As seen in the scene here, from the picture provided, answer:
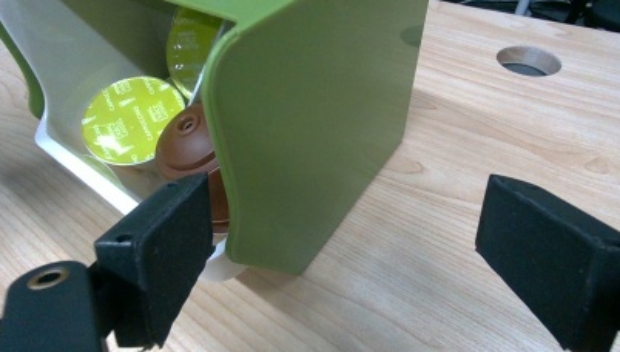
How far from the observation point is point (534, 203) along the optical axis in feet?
0.241

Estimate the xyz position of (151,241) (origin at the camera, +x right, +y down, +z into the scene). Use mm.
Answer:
(-29, 12, 62)

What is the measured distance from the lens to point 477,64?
287mm

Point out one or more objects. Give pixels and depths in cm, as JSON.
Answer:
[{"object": "green shell", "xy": [316, 122], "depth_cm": 12.0}, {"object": "drawer", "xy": [33, 93], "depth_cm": 16.2}, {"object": "lime capsule", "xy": [128, 119], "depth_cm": 17.5}]

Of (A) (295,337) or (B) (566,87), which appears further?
(B) (566,87)

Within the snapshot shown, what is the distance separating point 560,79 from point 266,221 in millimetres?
276

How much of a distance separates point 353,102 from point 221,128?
0.073 metres

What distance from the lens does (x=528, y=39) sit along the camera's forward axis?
308 mm

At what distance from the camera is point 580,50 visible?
290 mm

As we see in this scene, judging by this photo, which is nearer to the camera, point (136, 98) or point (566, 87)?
point (136, 98)

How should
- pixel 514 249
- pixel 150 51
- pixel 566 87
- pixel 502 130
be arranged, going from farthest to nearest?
1. pixel 566 87
2. pixel 502 130
3. pixel 150 51
4. pixel 514 249

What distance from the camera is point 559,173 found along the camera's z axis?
7.95 inches

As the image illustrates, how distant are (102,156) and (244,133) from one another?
0.117 m

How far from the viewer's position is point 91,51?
169 mm

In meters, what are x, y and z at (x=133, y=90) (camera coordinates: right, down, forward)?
(-0.095, -0.046, 0.181)

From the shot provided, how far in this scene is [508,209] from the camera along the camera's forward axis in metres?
0.081

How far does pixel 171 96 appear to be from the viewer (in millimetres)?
180

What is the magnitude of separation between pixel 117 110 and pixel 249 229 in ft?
0.385
